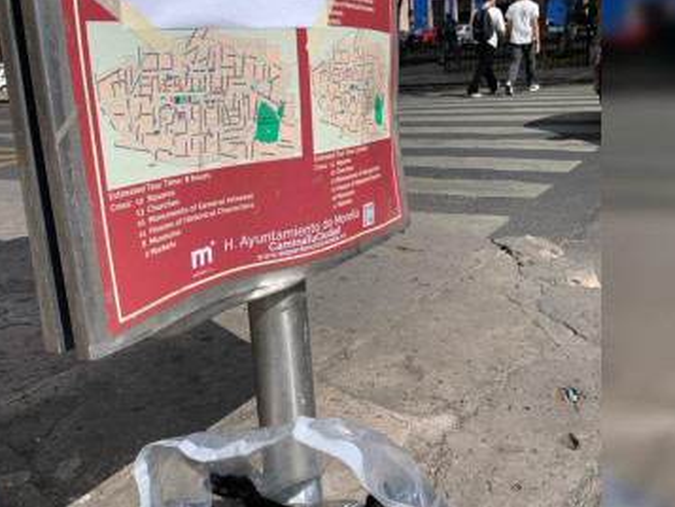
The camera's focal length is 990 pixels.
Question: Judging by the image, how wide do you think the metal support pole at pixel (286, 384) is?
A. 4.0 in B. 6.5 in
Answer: A. 4.0 in

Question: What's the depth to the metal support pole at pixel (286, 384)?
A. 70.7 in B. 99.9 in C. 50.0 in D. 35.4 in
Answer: A. 70.7 in

